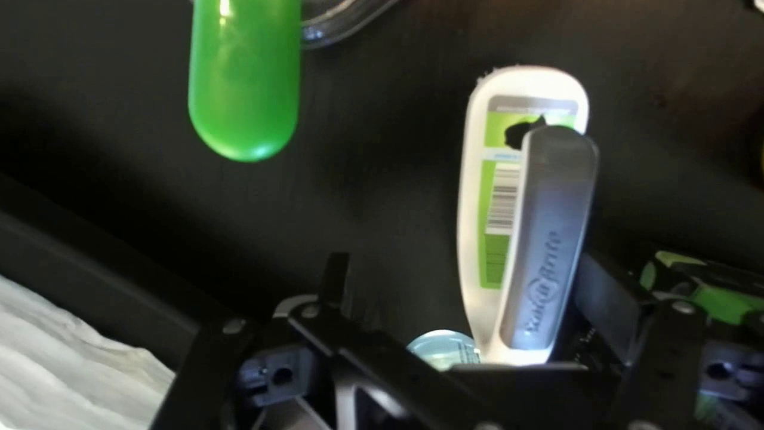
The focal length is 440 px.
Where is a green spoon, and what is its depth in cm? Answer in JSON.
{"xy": [245, 77], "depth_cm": 8.6}
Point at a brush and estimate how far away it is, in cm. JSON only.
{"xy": [553, 239], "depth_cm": 11.9}
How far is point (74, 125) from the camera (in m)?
0.18
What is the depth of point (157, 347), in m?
0.18
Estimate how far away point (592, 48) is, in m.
0.16
